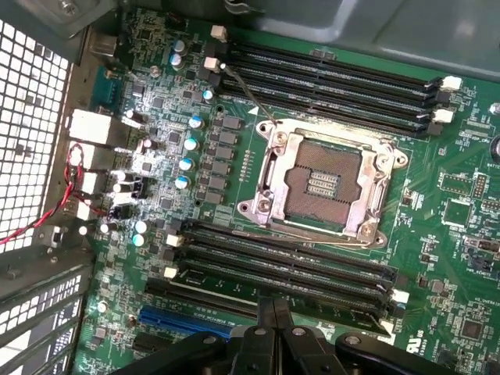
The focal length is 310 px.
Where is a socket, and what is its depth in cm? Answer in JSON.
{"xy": [322, 183], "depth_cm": 20.9}
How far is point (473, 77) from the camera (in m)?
0.202
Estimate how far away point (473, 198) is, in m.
0.203
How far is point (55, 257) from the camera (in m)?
0.196
